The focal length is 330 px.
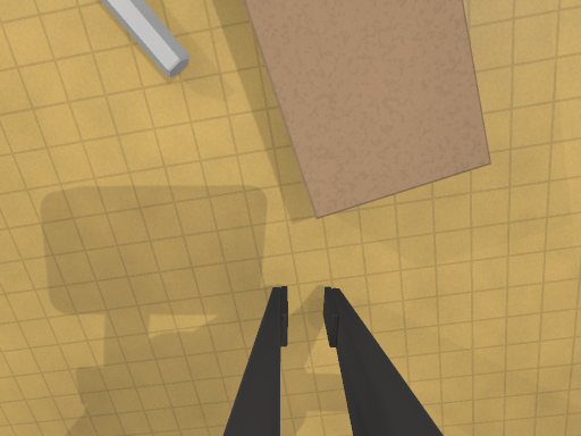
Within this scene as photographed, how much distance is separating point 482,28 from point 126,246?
0.14m

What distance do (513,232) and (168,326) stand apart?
0.452ft

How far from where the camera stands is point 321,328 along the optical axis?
0.14 m

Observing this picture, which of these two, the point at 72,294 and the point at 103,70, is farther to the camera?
the point at 72,294

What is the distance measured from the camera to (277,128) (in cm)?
11.2

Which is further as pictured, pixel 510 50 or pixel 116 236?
pixel 116 236

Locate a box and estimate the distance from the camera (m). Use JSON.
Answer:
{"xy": [372, 94], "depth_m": 0.088}

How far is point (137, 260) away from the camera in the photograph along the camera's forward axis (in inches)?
5.05

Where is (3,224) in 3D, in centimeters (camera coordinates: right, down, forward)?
(-10.8, 0.2, 12.6)

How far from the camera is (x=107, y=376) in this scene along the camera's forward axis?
145 mm

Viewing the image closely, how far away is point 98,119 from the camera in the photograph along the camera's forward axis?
11.3cm

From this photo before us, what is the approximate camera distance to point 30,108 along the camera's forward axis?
0.11 m

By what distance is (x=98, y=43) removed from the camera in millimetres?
106

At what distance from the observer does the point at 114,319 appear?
137mm

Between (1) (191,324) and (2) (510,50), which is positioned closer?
(2) (510,50)

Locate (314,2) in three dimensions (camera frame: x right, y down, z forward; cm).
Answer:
(0.6, -5.3, 8.2)

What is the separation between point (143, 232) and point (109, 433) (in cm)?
10.4

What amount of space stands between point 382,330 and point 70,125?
13.8 cm
